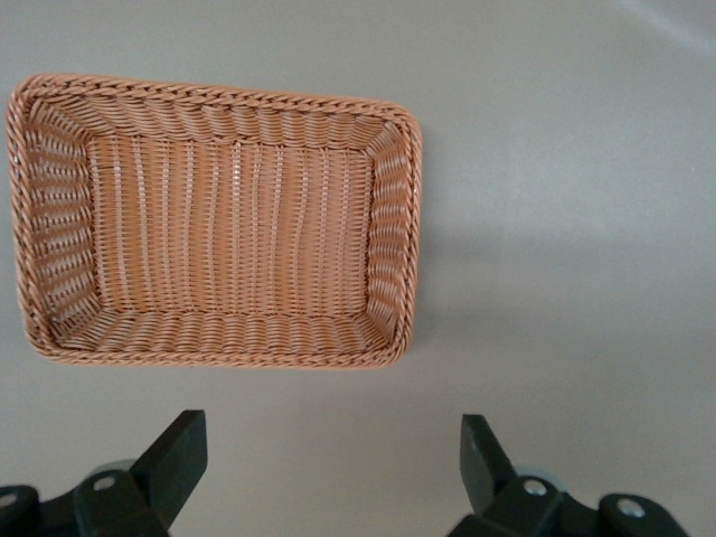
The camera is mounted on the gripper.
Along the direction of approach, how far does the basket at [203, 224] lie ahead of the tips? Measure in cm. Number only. 27.5
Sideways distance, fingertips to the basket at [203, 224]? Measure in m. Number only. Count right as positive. -0.148
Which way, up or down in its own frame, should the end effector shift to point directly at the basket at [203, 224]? up
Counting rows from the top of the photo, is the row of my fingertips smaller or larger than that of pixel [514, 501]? smaller
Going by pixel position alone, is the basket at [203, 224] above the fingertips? yes
